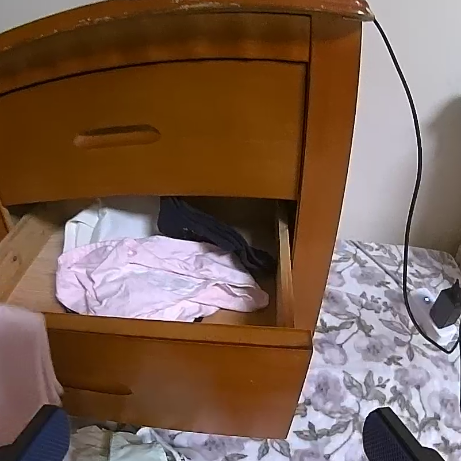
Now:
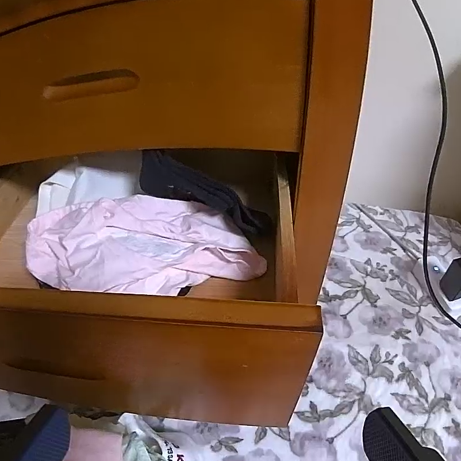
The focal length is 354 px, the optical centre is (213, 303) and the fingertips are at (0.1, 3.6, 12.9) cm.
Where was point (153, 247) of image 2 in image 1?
[171, 282]
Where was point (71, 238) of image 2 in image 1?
[98, 272]
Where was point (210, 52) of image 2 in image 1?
[222, 113]
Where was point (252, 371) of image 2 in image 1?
[257, 386]
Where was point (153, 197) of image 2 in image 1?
[170, 238]
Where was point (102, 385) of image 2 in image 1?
[125, 399]
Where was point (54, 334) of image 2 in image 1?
[80, 352]
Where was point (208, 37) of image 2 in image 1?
[220, 99]
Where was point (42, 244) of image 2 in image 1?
[71, 276]
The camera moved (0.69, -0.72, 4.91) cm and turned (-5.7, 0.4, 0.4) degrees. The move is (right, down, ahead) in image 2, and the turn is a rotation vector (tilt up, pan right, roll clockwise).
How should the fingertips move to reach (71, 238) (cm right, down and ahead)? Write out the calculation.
Same point in image 1: (98, 272)
Lens distortion: too large to triangulate
Depth ≈ 30.8 cm
Right of the camera ≈ -13.2 cm
Down from the camera ≈ -6.0 cm
Offset = (right, down, depth) - fingertips = (-13.2, -6.0, 30.8) - (0.1, 3.6, 12.9) = (-13.3, -9.6, 17.9) cm
Between the fingers? no
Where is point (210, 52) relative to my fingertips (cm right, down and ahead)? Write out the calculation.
Same point in image 1: (222, 113)
Lens distortion: too large to triangulate
Depth ≈ 23.4 cm
Right of the camera ≈ -0.2 cm
Down from the camera ≈ -20.3 cm
Offset = (right, down, depth) - fingertips = (-0.2, -20.3, 23.4) - (0.1, 3.6, 12.9) = (-0.3, -23.9, 10.5) cm
Between the fingers? no
